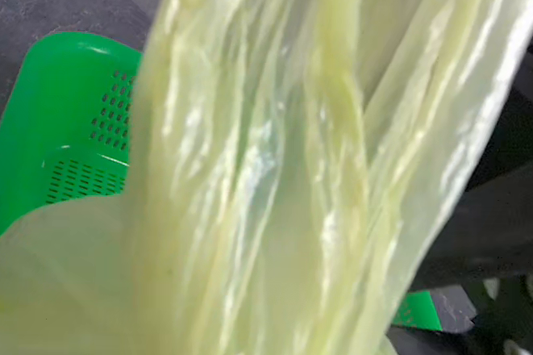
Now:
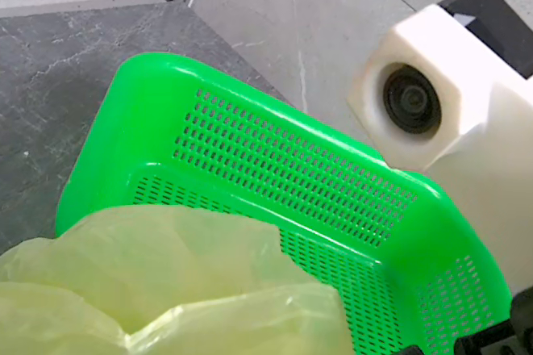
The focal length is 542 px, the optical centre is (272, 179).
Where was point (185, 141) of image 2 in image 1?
[102, 122]
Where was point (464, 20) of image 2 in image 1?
moved
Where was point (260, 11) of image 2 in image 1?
out of view
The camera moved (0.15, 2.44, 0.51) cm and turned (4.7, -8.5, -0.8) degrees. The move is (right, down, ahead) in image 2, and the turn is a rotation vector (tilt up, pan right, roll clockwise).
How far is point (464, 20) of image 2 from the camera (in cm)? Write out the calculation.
Same point in image 1: it moved, so can't triangulate
Estimated depth: about 13.5 cm
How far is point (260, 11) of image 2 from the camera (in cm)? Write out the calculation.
Same point in image 1: out of view, so can't triangulate
Estimated depth: about 75.8 cm
